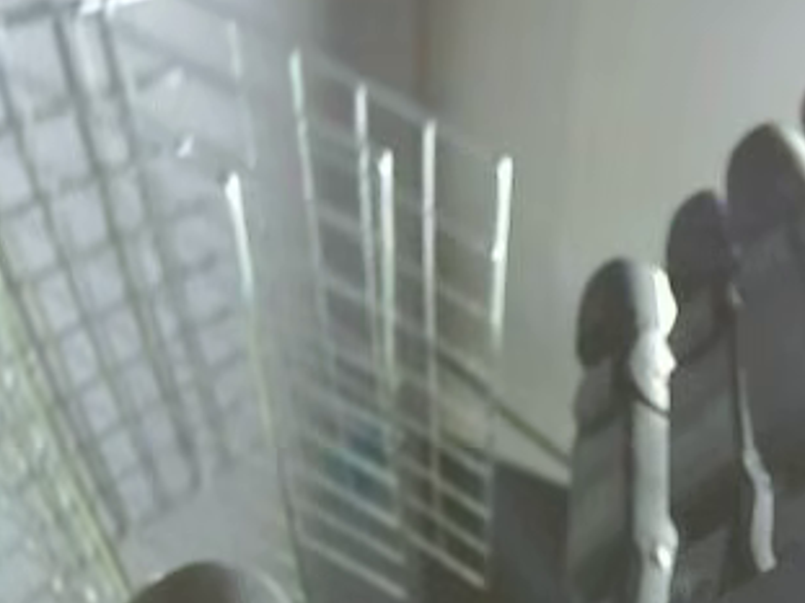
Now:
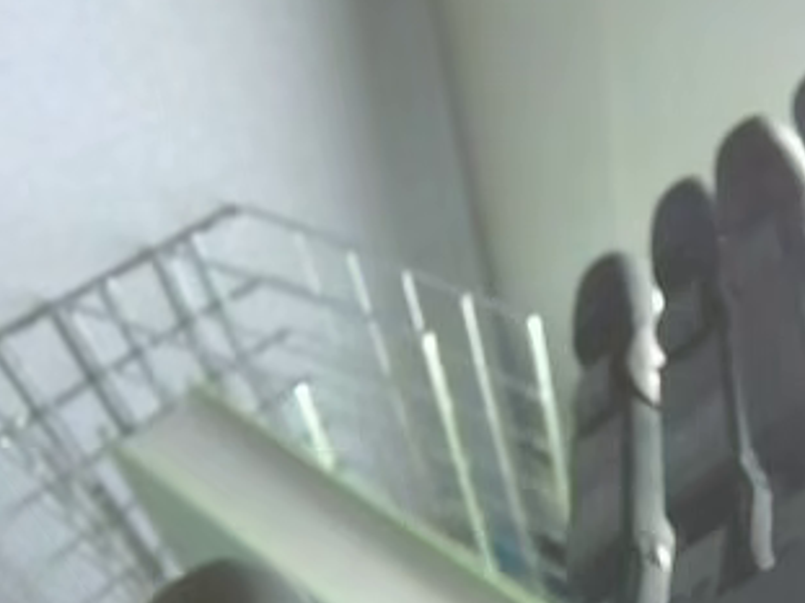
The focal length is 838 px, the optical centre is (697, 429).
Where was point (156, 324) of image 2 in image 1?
[44, 95]
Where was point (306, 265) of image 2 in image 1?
[234, 60]
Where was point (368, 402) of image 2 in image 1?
[270, 244]
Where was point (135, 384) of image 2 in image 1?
[7, 161]
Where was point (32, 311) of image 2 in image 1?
out of view
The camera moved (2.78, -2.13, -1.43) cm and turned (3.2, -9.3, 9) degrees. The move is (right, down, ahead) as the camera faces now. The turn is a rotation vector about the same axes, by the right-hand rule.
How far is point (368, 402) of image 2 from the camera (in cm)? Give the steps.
Match in image 1: (270, 244)
Lens distortion: small
With the camera's turn undone = (270, 244) rotated by (-3.2, 9.3, -9) degrees = (414, 357)
Disparity in x = 414 - 368 = 46 px
Pixels from centre = 414 - 697 = -283 px
Depth = (focal length × move right - pixels from centre × move ahead) / disparity = (838 × 2.78 - (-283) × (-1.43)) / 46 = (2329.64 - 404.69) / 46 = 1924.95 / 46 = 41.8 cm
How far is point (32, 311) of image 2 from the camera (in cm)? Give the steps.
Match in image 1: out of view, so can't triangulate
Depth ≈ 27.5 cm
